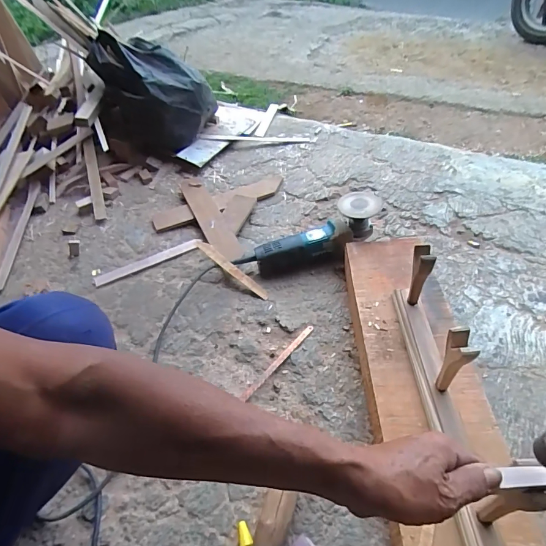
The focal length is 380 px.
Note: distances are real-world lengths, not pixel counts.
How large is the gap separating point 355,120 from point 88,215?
1.07 meters

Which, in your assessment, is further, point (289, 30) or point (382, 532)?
point (289, 30)

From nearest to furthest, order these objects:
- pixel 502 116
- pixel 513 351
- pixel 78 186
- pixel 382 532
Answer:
pixel 382 532 → pixel 513 351 → pixel 78 186 → pixel 502 116

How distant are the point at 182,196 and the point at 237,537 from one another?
0.78 meters

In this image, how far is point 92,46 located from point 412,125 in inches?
43.37

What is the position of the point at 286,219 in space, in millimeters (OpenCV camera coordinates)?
(34, -132, 938)

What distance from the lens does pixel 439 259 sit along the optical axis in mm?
799

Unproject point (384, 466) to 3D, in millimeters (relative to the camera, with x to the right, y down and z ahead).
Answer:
(88, 153, 301)

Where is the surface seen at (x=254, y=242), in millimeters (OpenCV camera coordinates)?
(-44, -73, 906)

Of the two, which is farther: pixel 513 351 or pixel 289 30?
pixel 289 30

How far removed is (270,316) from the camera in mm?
735

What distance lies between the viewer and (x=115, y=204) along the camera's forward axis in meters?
1.01

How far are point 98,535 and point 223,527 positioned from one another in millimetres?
166

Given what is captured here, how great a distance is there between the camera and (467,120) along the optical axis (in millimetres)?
1462

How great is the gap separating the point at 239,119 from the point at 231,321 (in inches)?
32.30

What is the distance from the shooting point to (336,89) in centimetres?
167.9

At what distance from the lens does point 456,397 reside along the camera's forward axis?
520mm

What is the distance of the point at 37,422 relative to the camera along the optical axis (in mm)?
257

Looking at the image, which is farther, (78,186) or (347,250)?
(78,186)

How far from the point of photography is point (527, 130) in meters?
1.35

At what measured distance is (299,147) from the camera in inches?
46.23

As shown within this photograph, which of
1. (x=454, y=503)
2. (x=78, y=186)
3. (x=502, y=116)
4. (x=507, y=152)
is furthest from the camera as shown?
(x=502, y=116)

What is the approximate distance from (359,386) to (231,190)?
2.093ft
